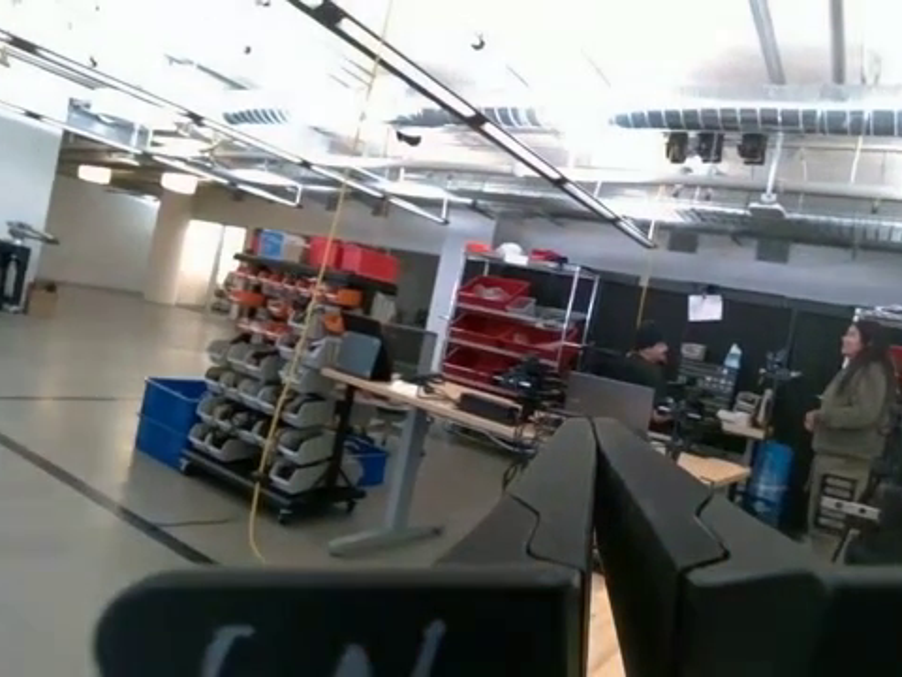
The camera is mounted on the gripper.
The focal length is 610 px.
Input: How distant is the dark bar located at <162, 617> from the gripper fingertips, in m?
Output: About 0.08 m
